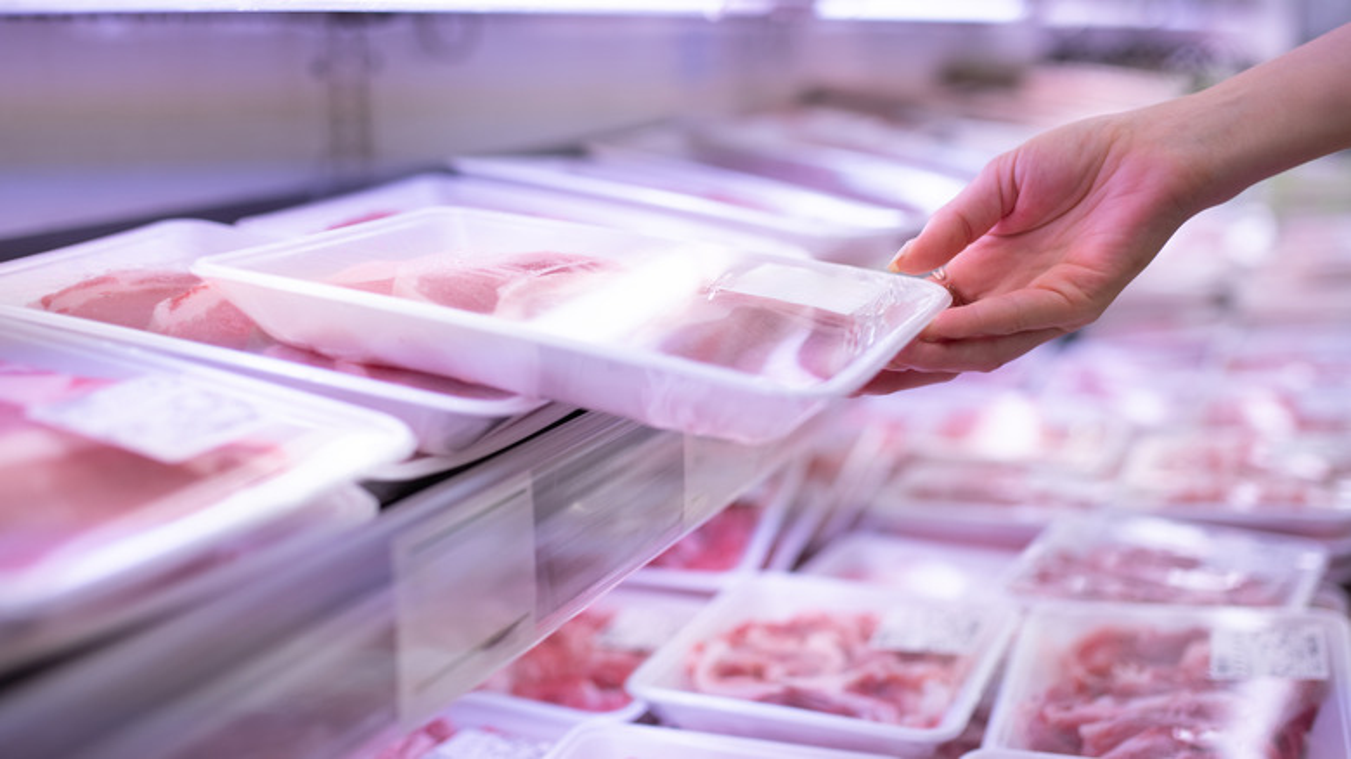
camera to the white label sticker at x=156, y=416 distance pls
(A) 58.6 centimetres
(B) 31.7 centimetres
A
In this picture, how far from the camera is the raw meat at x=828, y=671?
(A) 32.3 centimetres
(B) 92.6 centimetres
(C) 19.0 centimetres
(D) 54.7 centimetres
B
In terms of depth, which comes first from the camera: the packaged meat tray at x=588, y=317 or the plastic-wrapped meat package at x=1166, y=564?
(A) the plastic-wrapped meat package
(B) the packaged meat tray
B
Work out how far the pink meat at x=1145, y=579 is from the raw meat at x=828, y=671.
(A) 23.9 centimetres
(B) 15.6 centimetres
A
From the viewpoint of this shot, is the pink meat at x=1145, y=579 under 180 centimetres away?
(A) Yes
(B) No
A
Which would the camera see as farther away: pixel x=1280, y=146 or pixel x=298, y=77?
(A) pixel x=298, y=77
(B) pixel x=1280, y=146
A
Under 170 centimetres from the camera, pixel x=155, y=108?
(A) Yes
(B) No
A
